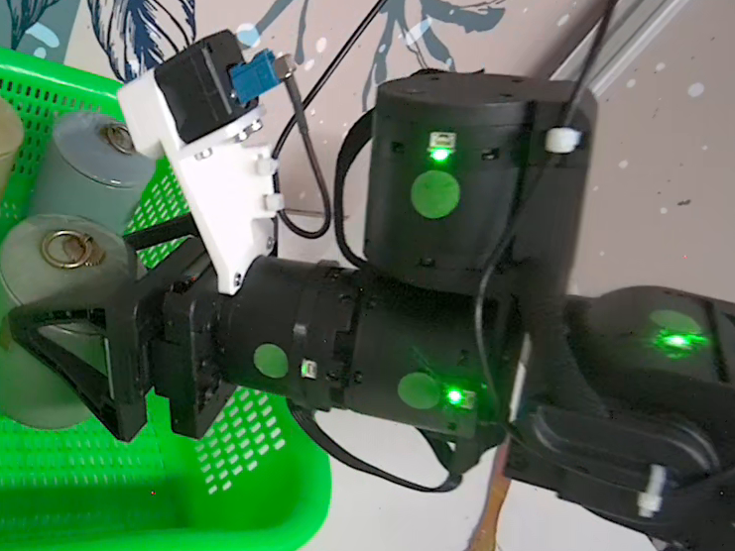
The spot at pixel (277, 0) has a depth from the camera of 62.9 cm.
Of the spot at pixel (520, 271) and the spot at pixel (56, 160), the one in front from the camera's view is the spot at pixel (520, 271).
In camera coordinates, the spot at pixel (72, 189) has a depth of 43.9 cm.
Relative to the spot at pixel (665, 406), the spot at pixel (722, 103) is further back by 57.7 cm.
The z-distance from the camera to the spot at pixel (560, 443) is 23.9 cm.
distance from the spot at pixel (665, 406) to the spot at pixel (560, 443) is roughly 3.0 cm
